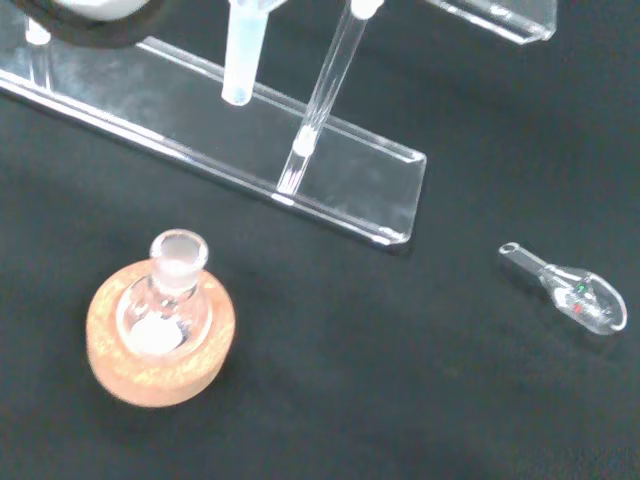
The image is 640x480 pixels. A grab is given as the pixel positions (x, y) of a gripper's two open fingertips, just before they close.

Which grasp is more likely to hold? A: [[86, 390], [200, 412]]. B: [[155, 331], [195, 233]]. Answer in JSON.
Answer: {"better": "B", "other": "slips"}

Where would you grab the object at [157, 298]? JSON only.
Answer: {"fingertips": [[117, 257], [232, 290]]}

